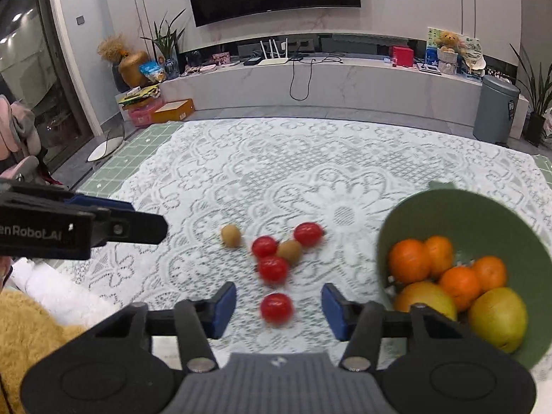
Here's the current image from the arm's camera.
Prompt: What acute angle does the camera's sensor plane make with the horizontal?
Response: 49°.

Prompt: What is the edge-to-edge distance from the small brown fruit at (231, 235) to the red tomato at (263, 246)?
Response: 1.0in.

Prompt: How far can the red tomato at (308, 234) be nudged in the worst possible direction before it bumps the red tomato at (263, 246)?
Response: 0.9in.

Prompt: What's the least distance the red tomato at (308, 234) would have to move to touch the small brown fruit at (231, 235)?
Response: 2.6in.

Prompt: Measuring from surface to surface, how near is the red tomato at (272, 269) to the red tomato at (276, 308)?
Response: 0.8in.

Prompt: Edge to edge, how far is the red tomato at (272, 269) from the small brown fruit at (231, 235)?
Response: 2.0in.

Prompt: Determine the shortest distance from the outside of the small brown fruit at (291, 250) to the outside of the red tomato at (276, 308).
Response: 1.8in.

